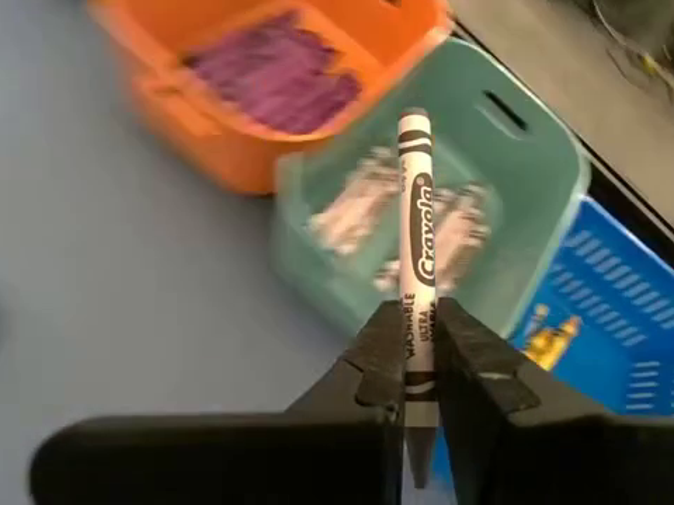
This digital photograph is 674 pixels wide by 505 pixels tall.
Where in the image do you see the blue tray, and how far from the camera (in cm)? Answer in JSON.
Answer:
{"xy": [660, 349], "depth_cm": 23.8}

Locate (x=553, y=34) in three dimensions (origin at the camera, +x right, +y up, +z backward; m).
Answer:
(1.084, 1.091, -2.171)

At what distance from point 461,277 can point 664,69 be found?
9.842 feet

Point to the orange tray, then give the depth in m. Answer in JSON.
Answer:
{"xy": [211, 119], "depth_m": 0.173}

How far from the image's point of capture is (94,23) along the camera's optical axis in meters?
0.234

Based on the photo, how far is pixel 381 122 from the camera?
0.243 m

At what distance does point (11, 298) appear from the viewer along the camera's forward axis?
0.171 meters

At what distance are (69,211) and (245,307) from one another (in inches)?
3.11

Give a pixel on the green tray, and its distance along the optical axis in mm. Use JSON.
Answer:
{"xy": [546, 167], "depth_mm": 238}

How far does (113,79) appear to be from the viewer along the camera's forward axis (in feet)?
0.734

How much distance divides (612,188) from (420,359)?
0.281 metres

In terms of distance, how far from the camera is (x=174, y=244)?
0.652 feet

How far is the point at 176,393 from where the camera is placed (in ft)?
0.571

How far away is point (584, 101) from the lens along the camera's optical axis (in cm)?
199.5

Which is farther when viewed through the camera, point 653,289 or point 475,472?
point 653,289

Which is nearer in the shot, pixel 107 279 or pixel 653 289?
pixel 107 279

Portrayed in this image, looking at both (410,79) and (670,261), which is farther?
(670,261)

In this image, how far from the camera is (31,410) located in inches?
6.25

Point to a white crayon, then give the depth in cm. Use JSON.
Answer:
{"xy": [416, 240], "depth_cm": 10.4}

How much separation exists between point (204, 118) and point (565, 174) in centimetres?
17.7

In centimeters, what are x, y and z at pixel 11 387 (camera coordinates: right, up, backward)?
(-10.7, -4.5, -16.0)
